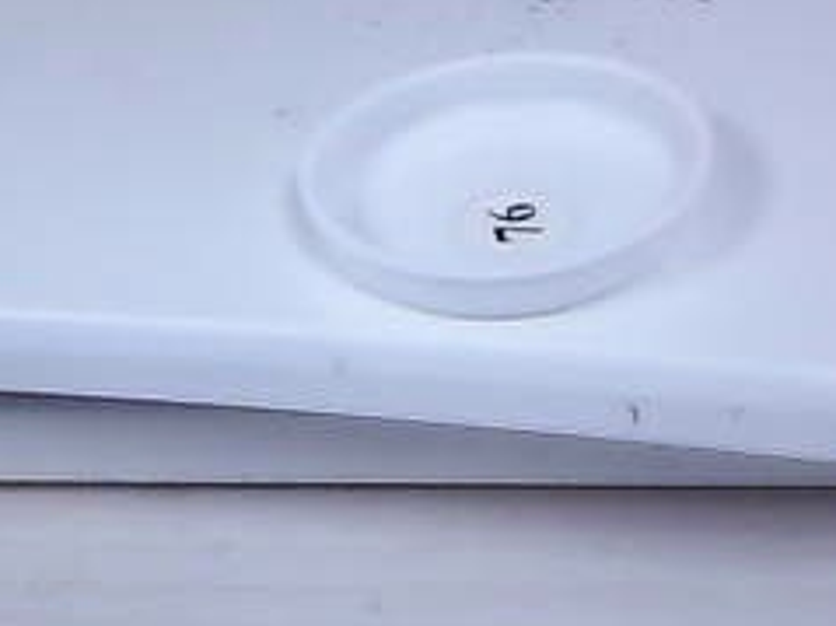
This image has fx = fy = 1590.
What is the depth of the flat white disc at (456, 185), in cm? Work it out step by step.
Actual size ~ 6.7 cm
Opposite edges: (295, 185), (711, 185)
Size in the image = 711 - 295 = 416 px
Depth = focal length * actual size / size in the image = 1590 * 6.7 / 416 = 25.6 cm
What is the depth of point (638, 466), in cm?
27.3
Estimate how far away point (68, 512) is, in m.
0.305
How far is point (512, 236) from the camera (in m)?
0.257
